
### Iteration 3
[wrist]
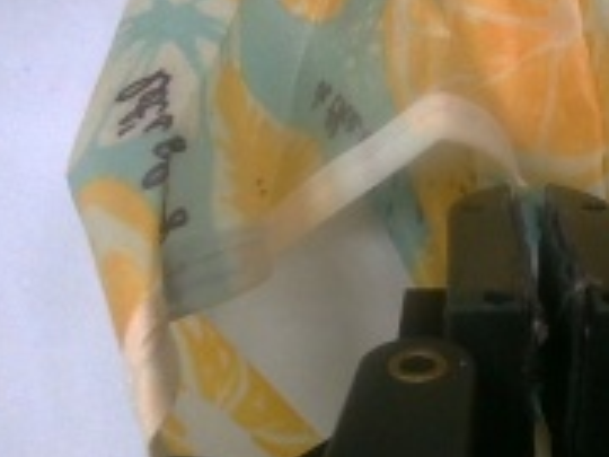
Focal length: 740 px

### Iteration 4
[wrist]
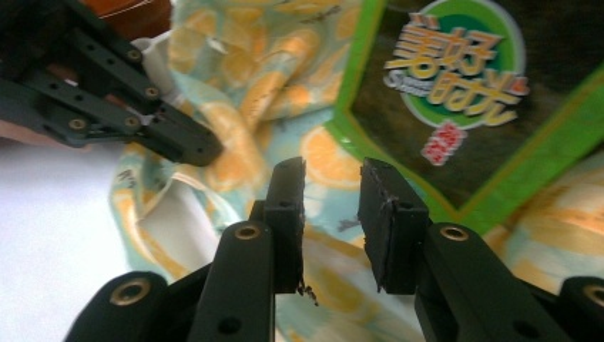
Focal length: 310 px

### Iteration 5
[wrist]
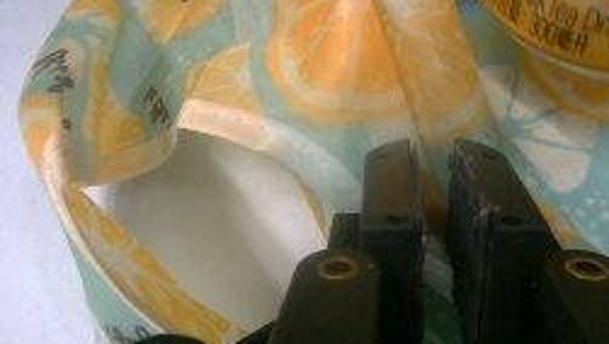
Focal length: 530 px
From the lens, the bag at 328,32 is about 10.9cm away.
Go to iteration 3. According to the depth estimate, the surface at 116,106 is 10.0cm from the camera.
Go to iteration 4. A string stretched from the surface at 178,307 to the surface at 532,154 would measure 11.9cm.
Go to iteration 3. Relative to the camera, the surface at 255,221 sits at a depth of 10.1cm.
